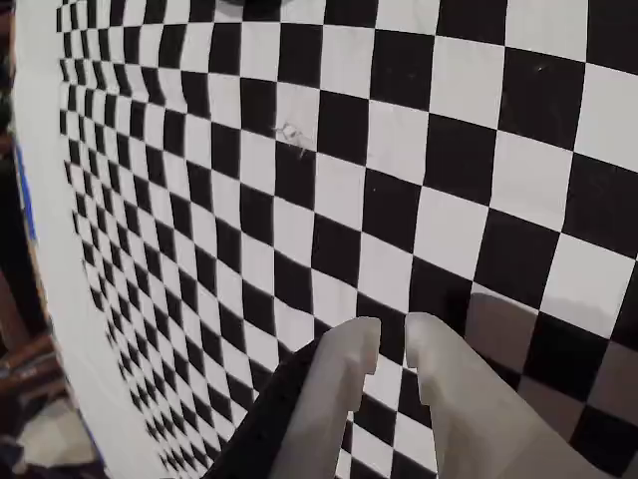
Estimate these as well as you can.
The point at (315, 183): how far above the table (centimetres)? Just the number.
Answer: 0.0
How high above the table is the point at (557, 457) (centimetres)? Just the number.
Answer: 5.8
